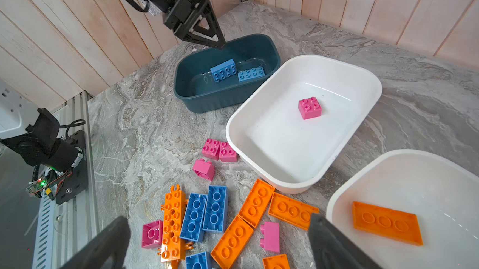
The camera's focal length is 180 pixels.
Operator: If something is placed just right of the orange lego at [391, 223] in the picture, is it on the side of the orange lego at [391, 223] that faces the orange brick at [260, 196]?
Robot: no
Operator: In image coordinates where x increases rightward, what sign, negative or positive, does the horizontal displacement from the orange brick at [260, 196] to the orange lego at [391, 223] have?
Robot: positive
